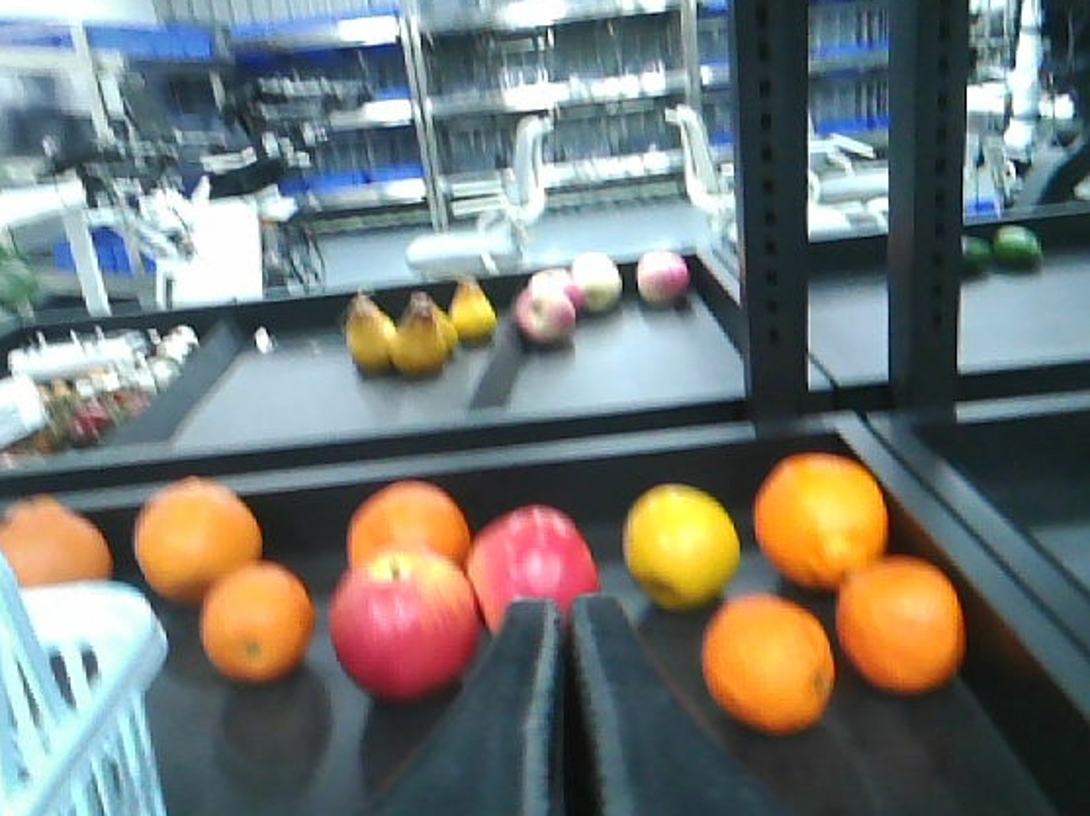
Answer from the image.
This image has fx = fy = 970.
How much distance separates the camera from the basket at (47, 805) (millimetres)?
The basket at (47, 805) sits about 366 mm away.

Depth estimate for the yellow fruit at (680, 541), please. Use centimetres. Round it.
I'd say 68 cm.

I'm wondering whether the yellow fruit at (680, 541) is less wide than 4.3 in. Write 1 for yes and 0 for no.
1

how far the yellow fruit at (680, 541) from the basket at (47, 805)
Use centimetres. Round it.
Roughly 42 cm.

